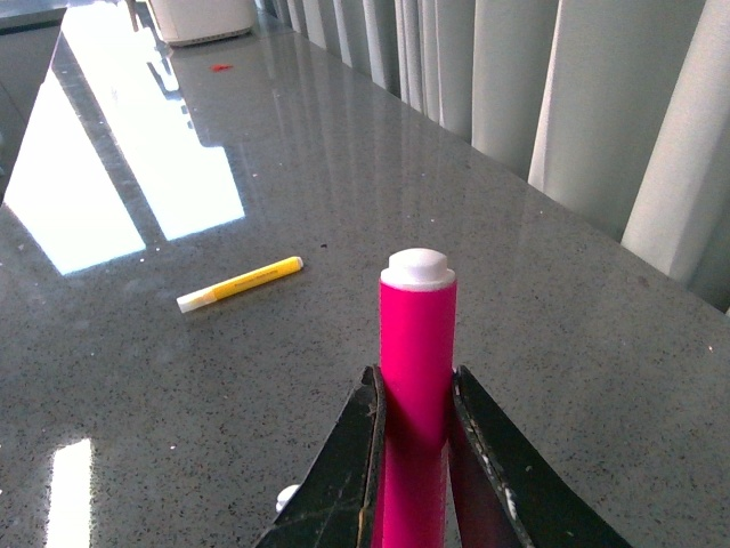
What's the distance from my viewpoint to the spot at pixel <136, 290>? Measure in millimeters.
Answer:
approximately 496 mm
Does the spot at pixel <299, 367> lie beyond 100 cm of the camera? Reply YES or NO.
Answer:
NO
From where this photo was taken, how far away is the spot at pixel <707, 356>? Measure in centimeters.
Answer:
approximately 37.0 cm
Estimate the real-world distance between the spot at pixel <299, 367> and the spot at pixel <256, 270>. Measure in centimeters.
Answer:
approximately 15.4 cm
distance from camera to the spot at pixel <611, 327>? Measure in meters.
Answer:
approximately 0.405 m
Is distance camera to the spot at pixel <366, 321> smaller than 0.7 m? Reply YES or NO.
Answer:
YES
